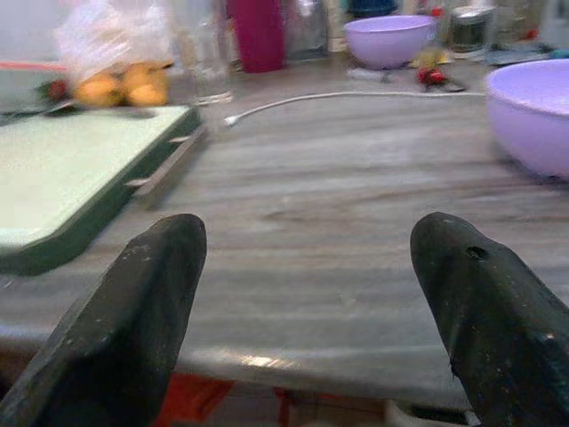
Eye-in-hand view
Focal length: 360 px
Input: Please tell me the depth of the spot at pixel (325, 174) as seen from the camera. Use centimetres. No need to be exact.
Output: 30 cm
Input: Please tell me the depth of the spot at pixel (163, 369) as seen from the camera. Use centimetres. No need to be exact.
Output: 7 cm
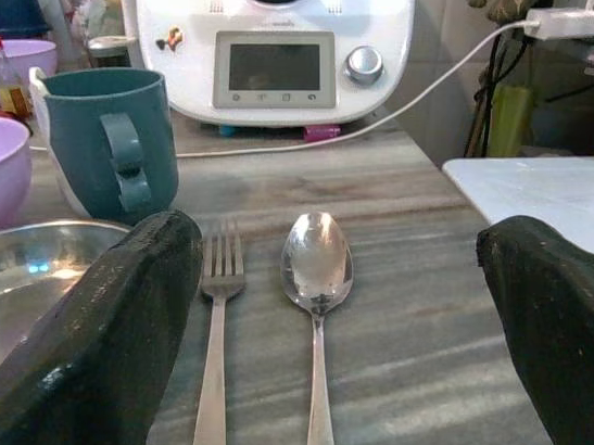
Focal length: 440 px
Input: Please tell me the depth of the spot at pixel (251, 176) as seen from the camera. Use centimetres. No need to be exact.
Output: 36 cm
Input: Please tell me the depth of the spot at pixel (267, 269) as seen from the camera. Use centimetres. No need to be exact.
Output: 25 cm
